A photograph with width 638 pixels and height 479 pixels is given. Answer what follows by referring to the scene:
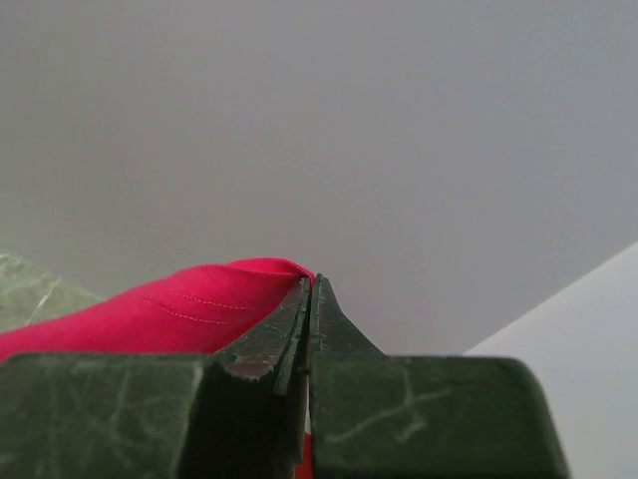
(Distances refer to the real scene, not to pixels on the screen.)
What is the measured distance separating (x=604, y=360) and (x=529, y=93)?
10.97 inches

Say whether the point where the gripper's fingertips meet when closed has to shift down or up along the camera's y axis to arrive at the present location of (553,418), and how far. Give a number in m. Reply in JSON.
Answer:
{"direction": "down", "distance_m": 0.174}

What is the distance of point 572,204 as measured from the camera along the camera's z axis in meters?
0.42

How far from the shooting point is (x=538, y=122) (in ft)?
1.25

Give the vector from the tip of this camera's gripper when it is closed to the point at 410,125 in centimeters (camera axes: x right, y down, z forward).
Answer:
(9.2, -13.5, 25.8)

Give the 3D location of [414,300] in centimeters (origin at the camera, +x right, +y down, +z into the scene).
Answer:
(12.3, 9.0, 55.5)

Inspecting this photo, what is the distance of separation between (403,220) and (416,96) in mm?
149

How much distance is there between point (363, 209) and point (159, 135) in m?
0.26

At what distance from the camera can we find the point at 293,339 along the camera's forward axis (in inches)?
3.47

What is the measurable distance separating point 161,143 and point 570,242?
1.634ft

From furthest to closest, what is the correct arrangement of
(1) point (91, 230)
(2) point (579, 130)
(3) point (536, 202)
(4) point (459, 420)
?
(1) point (91, 230) > (3) point (536, 202) > (2) point (579, 130) > (4) point (459, 420)

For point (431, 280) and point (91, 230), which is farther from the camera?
point (91, 230)

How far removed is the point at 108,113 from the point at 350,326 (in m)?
0.48

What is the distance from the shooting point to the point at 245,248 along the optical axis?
1.810 feet

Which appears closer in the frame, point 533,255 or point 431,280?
point 533,255

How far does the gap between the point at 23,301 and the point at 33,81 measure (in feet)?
1.13

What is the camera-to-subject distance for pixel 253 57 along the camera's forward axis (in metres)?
0.39

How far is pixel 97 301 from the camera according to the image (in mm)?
663

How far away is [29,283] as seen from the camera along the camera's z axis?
62.5 cm

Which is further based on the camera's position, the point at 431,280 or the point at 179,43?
the point at 431,280

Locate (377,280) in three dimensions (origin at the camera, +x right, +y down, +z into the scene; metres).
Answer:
(0.070, 0.060, 0.544)

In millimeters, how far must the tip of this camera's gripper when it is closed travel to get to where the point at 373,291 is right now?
419

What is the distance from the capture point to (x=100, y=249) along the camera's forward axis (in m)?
0.60

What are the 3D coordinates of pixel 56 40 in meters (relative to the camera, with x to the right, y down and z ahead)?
(-0.291, -0.212, 0.418)

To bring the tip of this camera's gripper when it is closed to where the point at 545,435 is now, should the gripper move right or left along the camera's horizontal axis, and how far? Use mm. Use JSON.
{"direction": "right", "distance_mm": 22}

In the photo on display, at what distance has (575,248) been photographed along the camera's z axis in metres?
0.46

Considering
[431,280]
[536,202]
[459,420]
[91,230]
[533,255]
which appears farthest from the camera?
[91,230]
